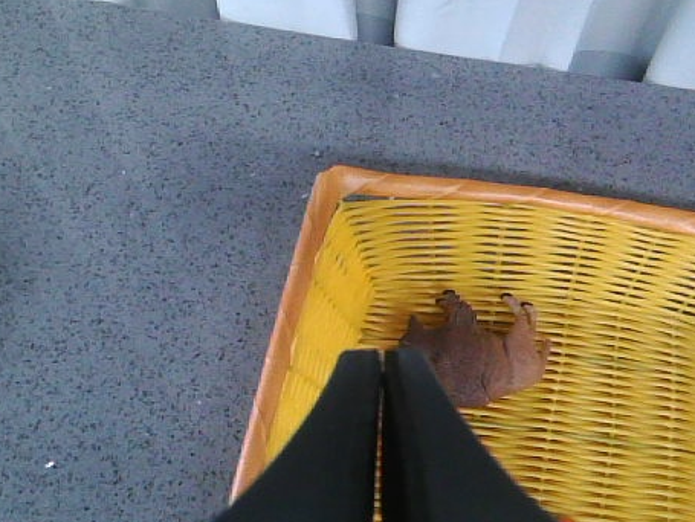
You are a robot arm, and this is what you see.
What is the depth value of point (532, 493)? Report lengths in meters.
0.396
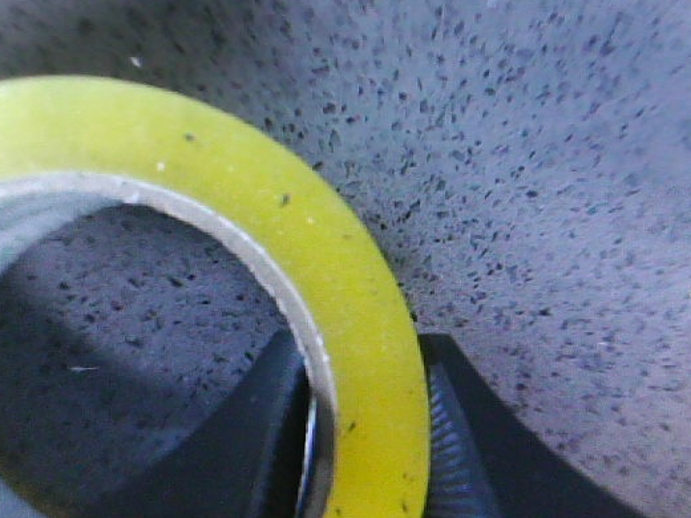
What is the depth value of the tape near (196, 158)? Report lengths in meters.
0.091
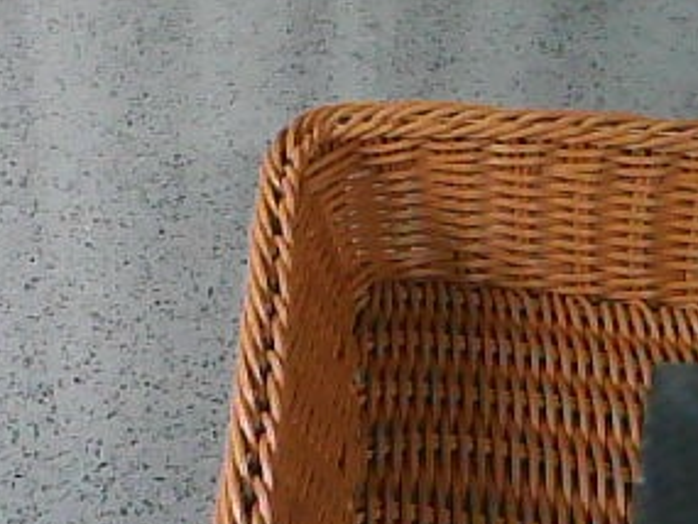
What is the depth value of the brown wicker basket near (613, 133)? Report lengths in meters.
0.419
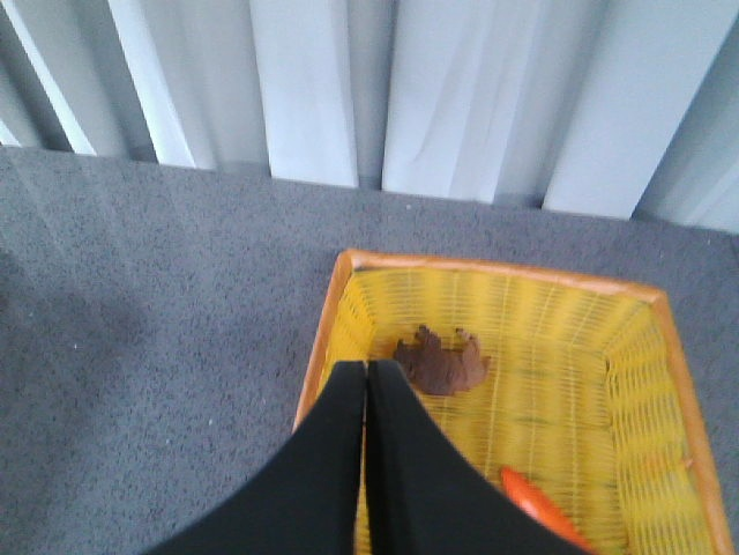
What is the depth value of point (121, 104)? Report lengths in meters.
0.650
